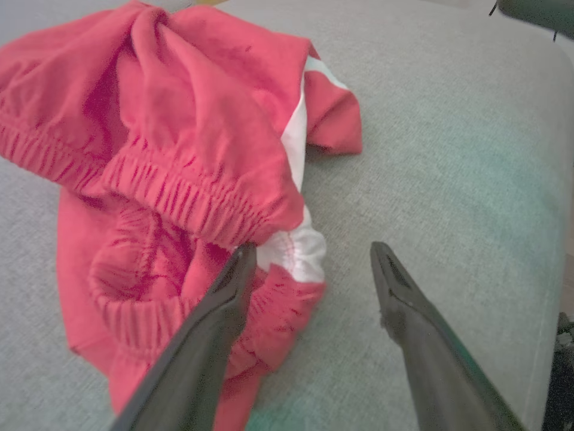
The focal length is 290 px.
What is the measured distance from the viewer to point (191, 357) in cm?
6.5

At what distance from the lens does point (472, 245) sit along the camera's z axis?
0.506 feet

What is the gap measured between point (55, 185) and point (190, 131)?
0.12 meters

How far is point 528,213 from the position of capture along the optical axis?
171mm

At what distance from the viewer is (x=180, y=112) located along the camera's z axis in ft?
0.37

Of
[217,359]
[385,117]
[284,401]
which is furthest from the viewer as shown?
[385,117]

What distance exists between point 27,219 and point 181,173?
118 mm

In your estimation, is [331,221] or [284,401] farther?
[331,221]

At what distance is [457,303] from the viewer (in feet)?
0.44

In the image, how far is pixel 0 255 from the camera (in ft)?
0.49

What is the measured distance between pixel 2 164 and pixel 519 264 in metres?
0.32

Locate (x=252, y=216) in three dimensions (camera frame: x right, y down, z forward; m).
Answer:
(-0.012, 0.000, 0.102)

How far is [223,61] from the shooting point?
149 millimetres

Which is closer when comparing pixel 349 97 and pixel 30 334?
pixel 30 334

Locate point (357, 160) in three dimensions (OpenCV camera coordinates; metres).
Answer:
(0.045, -0.035, 0.186)

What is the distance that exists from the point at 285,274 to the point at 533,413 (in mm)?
126

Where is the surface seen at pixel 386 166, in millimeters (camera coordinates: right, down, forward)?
(64, -31, 184)

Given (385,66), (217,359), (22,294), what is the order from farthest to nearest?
(385,66)
(22,294)
(217,359)

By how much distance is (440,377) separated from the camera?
0.06 meters

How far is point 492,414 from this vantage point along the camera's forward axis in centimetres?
4.7

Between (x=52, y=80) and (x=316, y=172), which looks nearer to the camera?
(x=52, y=80)

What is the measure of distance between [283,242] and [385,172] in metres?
0.10

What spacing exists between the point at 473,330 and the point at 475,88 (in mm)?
219
